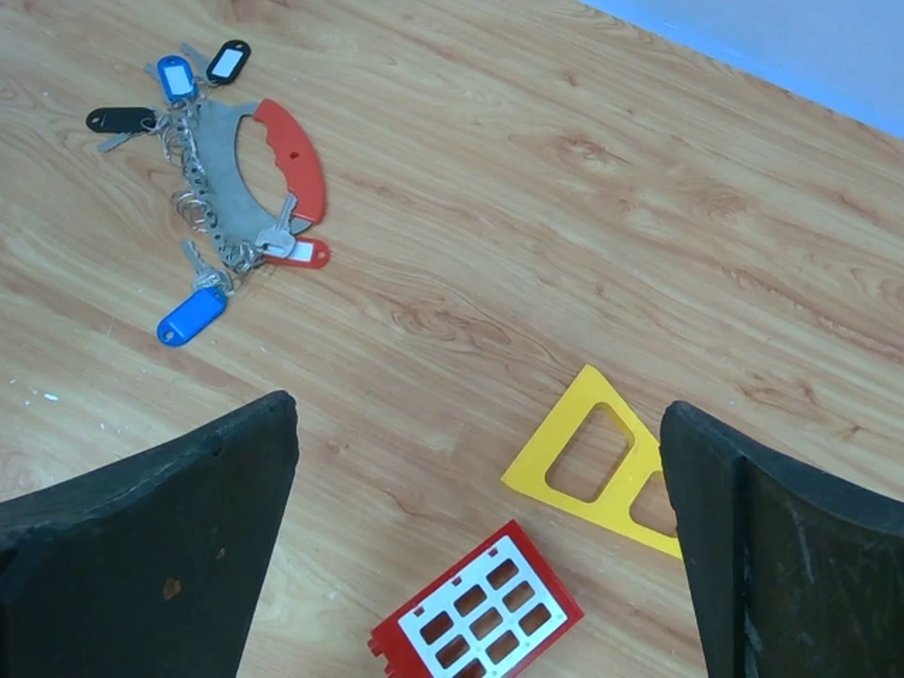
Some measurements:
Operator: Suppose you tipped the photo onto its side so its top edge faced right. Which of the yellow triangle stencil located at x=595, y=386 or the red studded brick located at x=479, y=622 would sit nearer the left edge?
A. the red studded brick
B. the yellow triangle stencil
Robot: A
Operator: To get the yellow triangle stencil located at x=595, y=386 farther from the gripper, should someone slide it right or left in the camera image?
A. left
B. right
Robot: B
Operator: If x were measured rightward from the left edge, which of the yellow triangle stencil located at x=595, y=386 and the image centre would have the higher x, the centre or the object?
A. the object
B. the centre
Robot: A
